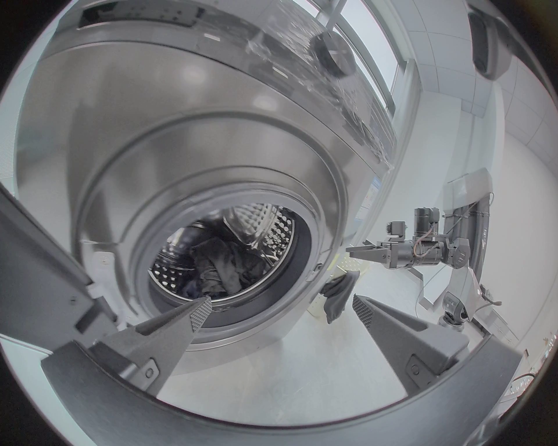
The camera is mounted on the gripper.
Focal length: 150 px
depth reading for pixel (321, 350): 55.8 cm
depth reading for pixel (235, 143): 12.6 cm
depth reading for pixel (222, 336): 28.5 cm
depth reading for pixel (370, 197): 31.8 cm
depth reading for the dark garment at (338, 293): 60.0 cm
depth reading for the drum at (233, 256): 41.3 cm
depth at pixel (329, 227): 29.1 cm
